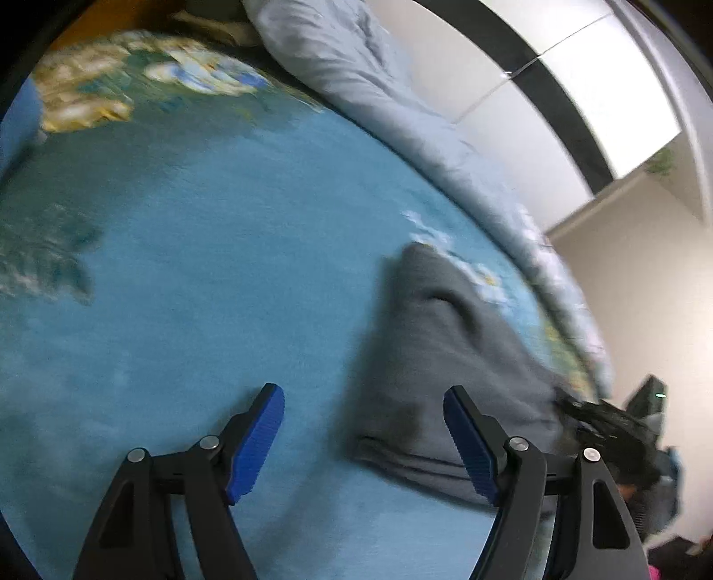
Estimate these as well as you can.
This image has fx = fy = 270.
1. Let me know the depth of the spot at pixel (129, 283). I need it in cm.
9.4
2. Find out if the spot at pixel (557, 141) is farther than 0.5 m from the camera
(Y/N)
Y
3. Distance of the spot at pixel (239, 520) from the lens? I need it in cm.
8.0
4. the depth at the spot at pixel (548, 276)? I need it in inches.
20.6
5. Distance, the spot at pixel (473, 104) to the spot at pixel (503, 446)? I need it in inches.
69.2
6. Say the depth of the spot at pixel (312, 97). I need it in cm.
33.3
